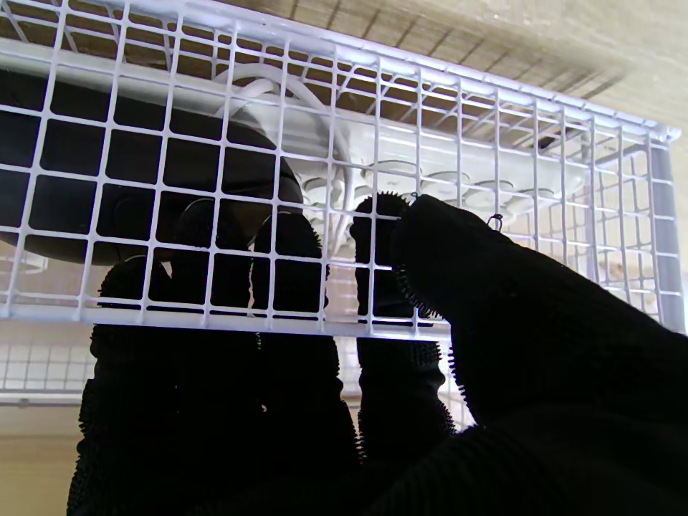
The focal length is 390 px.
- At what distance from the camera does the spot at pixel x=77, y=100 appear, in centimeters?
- The spot at pixel x=77, y=100 sits about 11.3 centimeters away.
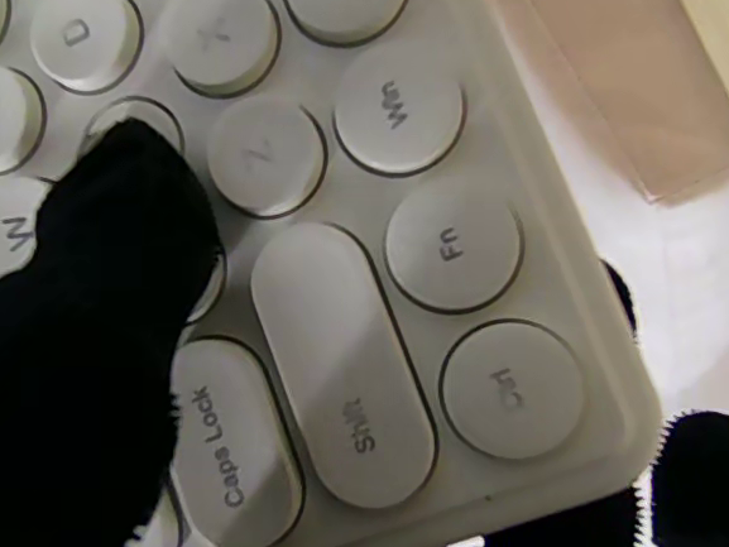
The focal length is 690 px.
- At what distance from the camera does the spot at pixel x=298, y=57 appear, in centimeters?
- The spot at pixel x=298, y=57 sits about 10.8 centimeters away.
